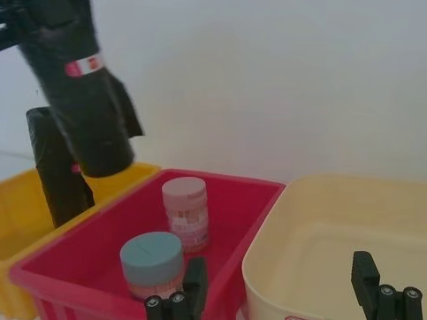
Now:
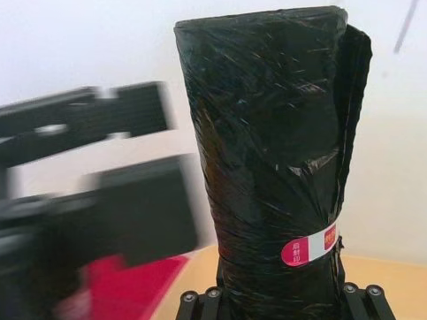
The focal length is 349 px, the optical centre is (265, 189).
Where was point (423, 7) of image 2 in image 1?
out of view
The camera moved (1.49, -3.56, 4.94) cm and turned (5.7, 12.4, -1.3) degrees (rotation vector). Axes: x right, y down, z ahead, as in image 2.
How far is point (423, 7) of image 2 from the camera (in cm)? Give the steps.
Match in image 1: out of view, so can't triangulate
Depth by eye: about 34.7 cm
